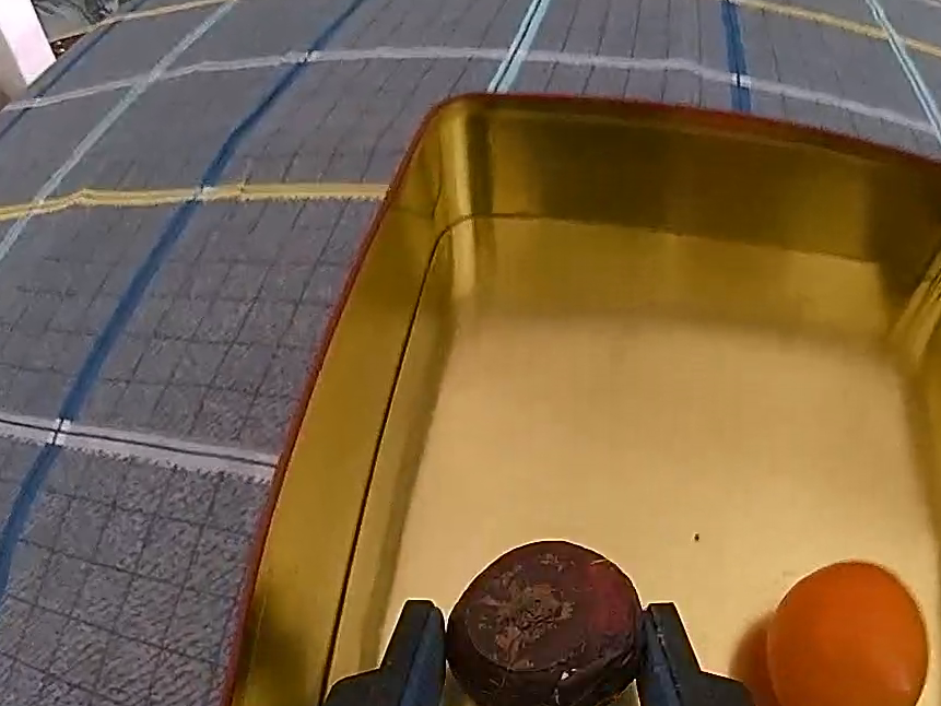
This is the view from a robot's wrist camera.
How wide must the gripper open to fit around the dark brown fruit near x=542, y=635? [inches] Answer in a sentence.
The true width of the dark brown fruit near x=542, y=635 is 1.4 in.

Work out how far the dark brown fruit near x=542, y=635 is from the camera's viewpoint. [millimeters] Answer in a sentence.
From where the picture was taken, the dark brown fruit near x=542, y=635 is about 111 mm away.

